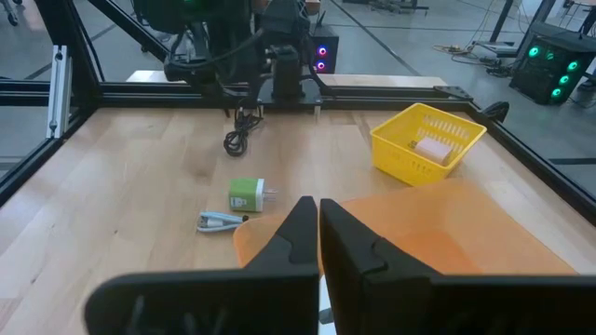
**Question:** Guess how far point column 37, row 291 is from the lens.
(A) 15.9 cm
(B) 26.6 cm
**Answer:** (B) 26.6 cm

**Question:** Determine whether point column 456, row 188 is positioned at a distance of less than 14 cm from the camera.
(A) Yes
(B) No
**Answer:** (B) No

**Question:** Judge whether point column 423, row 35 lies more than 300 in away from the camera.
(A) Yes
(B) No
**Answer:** (B) No

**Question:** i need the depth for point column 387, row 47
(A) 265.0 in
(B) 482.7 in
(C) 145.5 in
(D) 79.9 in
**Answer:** (C) 145.5 in

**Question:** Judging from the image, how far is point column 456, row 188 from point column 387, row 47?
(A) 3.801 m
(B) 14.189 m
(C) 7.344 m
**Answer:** (A) 3.801 m

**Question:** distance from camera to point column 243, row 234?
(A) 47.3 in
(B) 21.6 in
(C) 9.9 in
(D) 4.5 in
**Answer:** (C) 9.9 in

